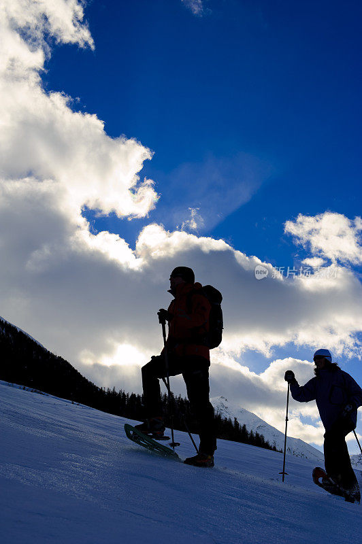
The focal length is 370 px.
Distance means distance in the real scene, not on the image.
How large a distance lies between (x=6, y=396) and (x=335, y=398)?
4309mm

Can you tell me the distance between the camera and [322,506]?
106 inches

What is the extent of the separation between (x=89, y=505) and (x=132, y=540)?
296 millimetres

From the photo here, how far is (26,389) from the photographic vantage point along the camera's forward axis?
28.6 ft

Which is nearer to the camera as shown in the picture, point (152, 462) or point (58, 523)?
point (58, 523)

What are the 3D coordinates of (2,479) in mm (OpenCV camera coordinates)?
(-717, 831, 1475)

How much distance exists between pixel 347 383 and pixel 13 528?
4.47 m

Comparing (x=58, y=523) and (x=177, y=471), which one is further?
(x=177, y=471)

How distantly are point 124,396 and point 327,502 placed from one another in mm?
14714

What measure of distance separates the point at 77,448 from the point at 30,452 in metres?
0.60

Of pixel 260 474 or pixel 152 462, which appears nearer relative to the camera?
pixel 152 462

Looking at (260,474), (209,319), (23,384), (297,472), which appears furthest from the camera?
(23,384)

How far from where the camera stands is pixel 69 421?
4.27 m

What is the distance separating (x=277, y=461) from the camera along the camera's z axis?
7258 millimetres

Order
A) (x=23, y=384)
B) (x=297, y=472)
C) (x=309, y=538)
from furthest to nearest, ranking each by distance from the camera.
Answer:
(x=23, y=384) > (x=297, y=472) > (x=309, y=538)

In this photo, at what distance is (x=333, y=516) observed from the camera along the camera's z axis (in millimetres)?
2395

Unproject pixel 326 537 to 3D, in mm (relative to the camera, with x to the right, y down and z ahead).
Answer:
(705, 1290, 1784)

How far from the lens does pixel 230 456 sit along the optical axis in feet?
19.4

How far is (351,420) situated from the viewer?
450cm

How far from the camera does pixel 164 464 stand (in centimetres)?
290

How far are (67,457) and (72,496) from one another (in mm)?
807

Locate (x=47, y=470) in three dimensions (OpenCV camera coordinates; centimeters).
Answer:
(-65, 97, 179)

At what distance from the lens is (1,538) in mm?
1004
